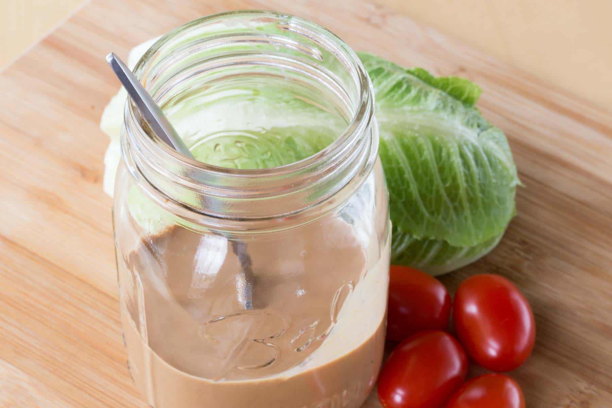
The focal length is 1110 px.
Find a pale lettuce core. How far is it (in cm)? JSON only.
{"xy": [412, 155], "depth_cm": 46.9}
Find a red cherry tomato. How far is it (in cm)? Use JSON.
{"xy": [493, 322], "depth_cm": 43.6}
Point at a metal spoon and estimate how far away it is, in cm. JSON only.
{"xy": [178, 146], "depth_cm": 35.0}
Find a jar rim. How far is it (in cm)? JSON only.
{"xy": [262, 181], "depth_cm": 32.4}
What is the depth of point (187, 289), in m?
0.360
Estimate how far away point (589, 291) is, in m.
0.474
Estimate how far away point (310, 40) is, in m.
0.368
